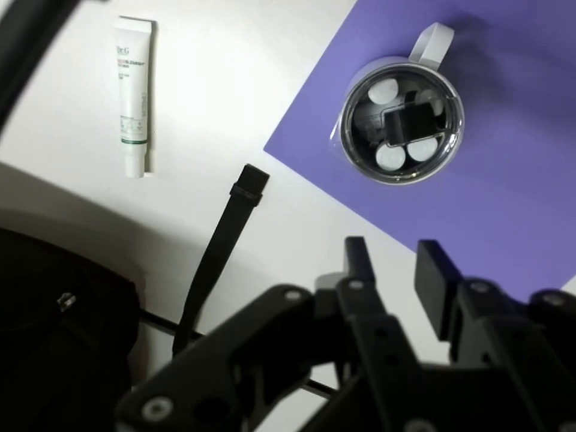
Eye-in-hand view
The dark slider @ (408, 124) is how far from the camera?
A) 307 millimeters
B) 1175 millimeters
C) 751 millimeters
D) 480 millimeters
A)

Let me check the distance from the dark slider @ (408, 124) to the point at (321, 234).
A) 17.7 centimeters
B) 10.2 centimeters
A)

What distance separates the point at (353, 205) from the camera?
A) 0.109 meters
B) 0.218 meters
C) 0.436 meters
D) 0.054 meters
C)

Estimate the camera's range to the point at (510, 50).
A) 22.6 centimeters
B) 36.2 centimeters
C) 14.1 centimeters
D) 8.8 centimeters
B)

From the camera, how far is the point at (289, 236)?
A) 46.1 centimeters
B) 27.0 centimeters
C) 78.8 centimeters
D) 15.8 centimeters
A)

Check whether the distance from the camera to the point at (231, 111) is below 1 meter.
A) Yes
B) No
A)

